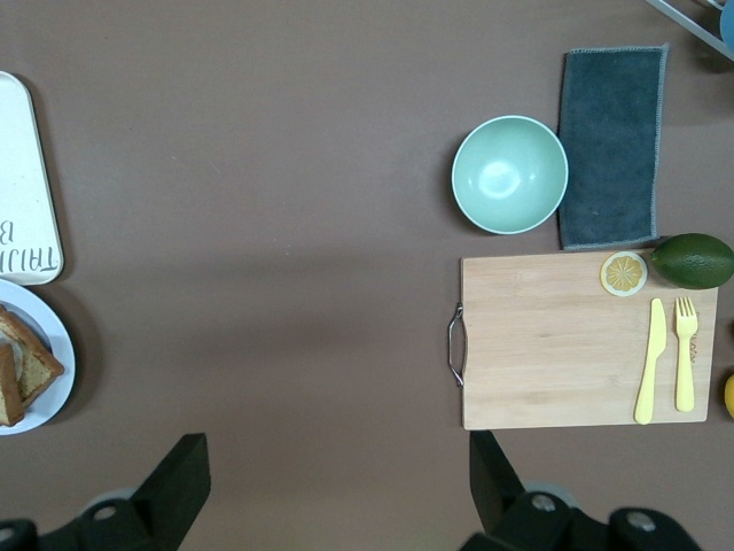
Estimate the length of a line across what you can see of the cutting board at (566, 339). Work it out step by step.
True span ≈ 32.2 cm
Endpoints: (467, 343), (713, 334)
Apparent span = √((713 − 467)² + (343 − 334)²) = 246 px
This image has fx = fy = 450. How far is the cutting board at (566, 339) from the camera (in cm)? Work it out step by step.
Depth = focal length × true span / apparent span = 450 × 32.2 / 246 = 58.9 cm
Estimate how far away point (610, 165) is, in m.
0.550
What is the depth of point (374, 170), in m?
0.560
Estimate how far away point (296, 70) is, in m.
0.541
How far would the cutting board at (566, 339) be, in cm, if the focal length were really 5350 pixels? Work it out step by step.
Depth = focal length × true span / apparent span = 5350 × 32.2 / 246 = 700.3 cm
